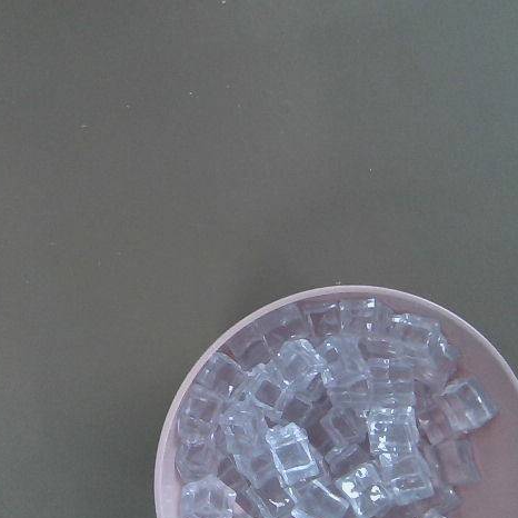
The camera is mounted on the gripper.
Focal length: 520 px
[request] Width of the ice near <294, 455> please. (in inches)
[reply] 1 in
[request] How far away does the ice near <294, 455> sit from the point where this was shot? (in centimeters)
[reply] 31 cm
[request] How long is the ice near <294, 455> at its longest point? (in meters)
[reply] 0.03 m
